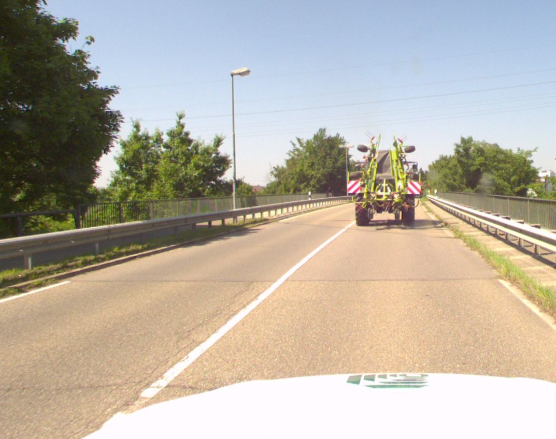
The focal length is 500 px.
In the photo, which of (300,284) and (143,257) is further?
(143,257)

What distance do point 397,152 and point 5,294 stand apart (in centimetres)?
1190

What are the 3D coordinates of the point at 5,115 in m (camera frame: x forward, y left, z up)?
(13.80, 6.42, 2.58)

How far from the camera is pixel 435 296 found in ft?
21.9

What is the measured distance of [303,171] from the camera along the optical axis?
66.6 metres

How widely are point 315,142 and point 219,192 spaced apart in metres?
40.4

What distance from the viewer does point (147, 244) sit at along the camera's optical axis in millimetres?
14549

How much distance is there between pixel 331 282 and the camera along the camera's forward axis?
8.33 m

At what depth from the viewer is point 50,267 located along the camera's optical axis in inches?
429

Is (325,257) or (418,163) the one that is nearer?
(325,257)

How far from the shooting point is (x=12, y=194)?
19.0m

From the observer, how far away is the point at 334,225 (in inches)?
783

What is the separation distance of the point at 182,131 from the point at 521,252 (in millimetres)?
28672

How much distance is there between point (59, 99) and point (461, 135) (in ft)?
115

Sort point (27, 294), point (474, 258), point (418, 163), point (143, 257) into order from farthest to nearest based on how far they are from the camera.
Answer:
point (418, 163) > point (143, 257) > point (474, 258) > point (27, 294)

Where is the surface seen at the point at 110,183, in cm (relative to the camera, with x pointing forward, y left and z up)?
(3634, 1066, 246)

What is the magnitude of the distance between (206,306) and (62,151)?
11.4 meters

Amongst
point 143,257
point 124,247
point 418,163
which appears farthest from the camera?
point 418,163

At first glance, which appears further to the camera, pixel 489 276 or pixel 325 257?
pixel 325 257

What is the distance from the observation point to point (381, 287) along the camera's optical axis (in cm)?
761

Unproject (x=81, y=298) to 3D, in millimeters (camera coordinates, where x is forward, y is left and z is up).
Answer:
(8142, 2721, -1099)

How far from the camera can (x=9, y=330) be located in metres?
6.59

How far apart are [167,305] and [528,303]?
4.80m
